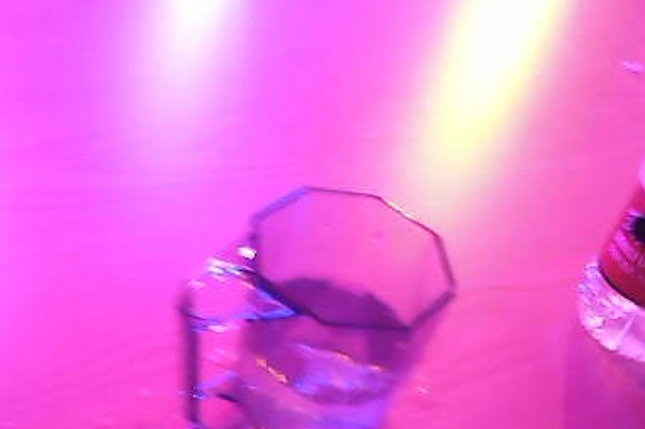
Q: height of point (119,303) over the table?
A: 0 mm
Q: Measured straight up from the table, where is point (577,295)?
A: 0 mm
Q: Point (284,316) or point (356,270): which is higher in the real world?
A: point (284,316)
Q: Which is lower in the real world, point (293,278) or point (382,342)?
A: point (293,278)
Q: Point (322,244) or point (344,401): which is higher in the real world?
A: point (322,244)
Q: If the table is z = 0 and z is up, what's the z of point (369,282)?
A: 70 mm
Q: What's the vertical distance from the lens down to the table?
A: 292 mm
